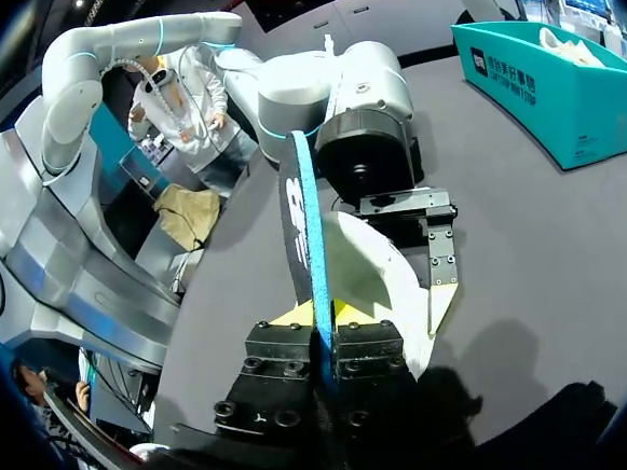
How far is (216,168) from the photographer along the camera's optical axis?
3.631 ft

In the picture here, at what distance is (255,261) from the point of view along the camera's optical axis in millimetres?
330

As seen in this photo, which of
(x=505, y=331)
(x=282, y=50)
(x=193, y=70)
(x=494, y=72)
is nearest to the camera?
(x=505, y=331)

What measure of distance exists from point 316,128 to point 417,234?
0.206 meters

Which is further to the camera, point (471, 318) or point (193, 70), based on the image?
point (193, 70)

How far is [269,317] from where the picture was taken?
0.255 meters

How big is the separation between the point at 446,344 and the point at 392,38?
252.3 centimetres

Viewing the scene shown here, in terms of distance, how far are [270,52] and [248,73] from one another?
2.258 m

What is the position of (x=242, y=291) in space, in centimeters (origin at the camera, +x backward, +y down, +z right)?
(-30.6, 8.1, -10.1)

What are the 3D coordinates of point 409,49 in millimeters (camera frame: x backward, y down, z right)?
(-1569, -1849, 947)

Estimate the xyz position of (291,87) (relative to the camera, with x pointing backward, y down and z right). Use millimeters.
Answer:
(-237, -179, -29)

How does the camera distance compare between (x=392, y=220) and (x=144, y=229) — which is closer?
(x=392, y=220)

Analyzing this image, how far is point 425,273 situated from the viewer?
0.636ft

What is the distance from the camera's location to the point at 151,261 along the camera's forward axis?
0.936 metres

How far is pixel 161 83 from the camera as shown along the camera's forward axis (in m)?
0.750

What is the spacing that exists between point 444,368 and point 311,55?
1.281 ft

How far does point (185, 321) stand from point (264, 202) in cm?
26.6

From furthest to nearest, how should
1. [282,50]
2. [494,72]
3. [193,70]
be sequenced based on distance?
[282,50], [193,70], [494,72]

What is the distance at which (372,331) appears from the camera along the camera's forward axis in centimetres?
8.5

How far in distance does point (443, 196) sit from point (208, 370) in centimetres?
33.4

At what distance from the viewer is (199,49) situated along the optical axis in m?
0.377

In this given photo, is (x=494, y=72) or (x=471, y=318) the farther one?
(x=494, y=72)

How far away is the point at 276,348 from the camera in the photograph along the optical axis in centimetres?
8.0
